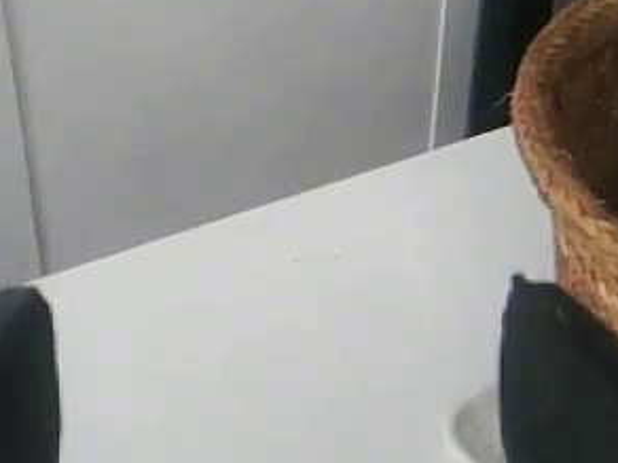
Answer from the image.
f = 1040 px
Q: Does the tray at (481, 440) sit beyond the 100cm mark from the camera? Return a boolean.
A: False
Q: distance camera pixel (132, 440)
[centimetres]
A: 58.1
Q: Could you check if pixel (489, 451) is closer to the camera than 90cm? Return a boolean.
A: True
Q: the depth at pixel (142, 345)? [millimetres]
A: 639
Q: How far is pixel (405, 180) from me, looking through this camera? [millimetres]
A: 779
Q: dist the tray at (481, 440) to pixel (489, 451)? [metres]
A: 0.008
